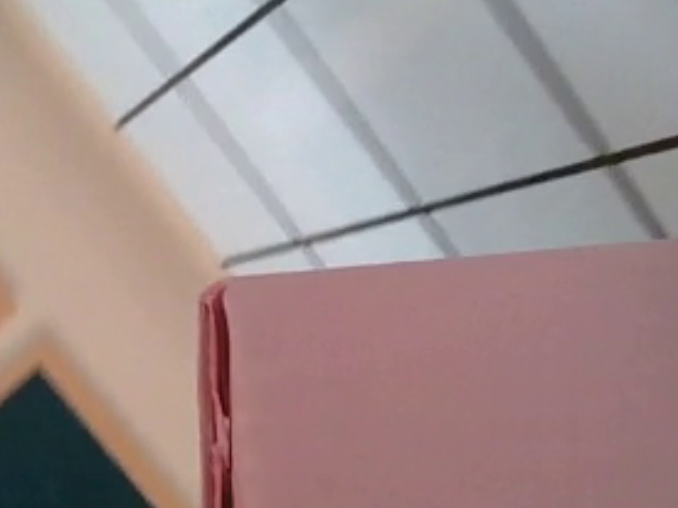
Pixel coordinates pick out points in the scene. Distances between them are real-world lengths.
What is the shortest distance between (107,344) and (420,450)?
51.5 centimetres

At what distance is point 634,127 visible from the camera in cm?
29.4

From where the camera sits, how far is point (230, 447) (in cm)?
7.4

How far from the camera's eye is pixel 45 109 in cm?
55.9

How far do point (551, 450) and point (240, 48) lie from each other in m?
0.351

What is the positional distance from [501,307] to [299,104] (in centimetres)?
32.9

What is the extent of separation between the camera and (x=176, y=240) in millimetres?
583

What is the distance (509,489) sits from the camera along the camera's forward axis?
0.071 metres

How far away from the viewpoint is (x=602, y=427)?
2.93 inches

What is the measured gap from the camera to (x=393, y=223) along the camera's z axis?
1.359ft

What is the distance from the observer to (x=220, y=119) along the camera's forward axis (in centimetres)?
45.5

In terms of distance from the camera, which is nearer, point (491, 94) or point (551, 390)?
point (551, 390)

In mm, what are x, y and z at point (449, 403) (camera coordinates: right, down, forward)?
(8, 11, 76)

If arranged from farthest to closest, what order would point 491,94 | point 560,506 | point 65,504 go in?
point 65,504 > point 491,94 > point 560,506

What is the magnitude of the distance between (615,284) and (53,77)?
51.6 centimetres

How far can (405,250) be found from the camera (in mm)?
420

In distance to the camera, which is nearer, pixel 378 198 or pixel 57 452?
pixel 378 198

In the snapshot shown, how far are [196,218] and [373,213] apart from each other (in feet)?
0.522

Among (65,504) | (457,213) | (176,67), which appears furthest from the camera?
(65,504)

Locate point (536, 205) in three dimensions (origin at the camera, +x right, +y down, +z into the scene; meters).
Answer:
(0.067, -0.017, 0.347)

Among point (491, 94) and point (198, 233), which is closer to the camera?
point (491, 94)

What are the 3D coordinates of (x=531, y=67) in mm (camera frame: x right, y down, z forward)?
(58, -57, 305)

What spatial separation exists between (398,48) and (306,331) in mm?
270
